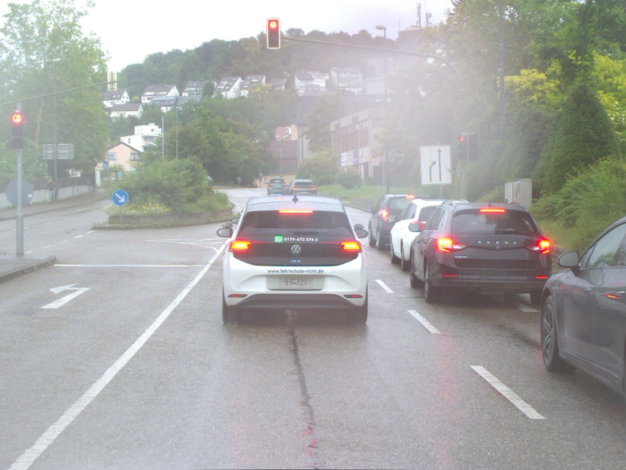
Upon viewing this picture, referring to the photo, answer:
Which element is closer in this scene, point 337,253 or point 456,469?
point 456,469

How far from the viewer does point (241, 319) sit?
15648mm

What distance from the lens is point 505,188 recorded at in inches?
1783

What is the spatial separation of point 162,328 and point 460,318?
406 centimetres

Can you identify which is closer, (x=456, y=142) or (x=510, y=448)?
(x=510, y=448)

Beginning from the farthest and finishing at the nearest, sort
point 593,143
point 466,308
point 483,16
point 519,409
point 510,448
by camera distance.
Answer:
1. point 483,16
2. point 593,143
3. point 466,308
4. point 519,409
5. point 510,448

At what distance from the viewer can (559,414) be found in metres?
9.87

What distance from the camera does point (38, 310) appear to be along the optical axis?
17.7 metres

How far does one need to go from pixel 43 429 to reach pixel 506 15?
59.1 meters

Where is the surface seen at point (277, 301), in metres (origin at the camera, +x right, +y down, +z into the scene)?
(-0.41, 0.76, 15.49)

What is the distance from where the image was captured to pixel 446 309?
19.0 meters

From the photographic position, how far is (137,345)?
549 inches

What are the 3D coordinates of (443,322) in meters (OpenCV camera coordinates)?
(1.63, 1.08, 16.81)

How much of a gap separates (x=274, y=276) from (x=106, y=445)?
283 inches

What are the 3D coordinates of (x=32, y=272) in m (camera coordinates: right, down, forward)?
(-5.17, 0.69, 24.64)

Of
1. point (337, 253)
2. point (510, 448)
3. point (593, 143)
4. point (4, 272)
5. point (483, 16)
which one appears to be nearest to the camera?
point (510, 448)

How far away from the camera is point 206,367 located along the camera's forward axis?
40.4 feet

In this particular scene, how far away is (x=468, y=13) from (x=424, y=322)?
55.1 metres

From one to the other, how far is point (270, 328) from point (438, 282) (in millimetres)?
4679

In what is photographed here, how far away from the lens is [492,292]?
750 inches

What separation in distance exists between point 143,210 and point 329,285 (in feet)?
112

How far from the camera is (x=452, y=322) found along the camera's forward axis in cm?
1678

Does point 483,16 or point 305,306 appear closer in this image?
point 305,306
